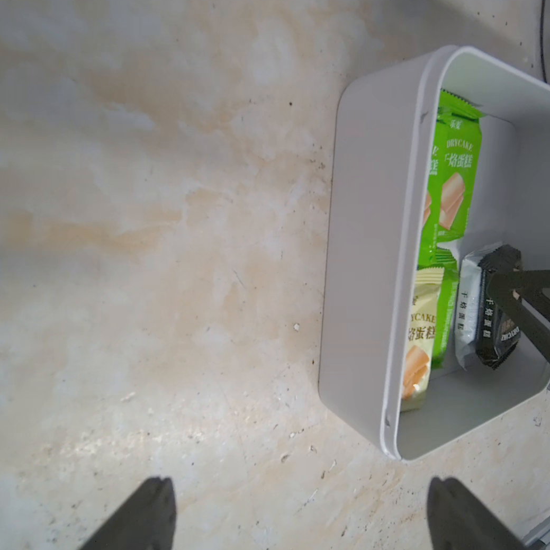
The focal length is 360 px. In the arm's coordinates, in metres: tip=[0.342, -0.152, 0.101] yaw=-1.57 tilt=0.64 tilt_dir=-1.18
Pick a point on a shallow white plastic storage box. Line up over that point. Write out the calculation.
Shallow white plastic storage box: at (541, 150)
Going straight down, the gripper lands at: (180, 358)
Error right in the picture ≈ 0.246 m
Error up in the picture ≈ 0.096 m
Picture right, in the arm's axes = (cos(yaw), sin(yaw)) = (cos(-1.57), sin(-1.57)) = (0.001, -1.000)
Picture up, in the arm's axes = (-sin(yaw), cos(yaw)) = (1.000, 0.001)
Move = error right × picture right + error up × picture up = 0.246 × (0.001, -1.000) + 0.096 × (1.000, 0.001) = (0.096, -0.246) m
Target = tip + move = (0.342, -0.152) + (0.096, -0.246) = (0.438, -0.398) m
Length of the move = √(0.096² + (-0.246)²) = 0.264 m
Lined up before moving (within 0.02 m)? 0.264 ≥ 0.02, so no
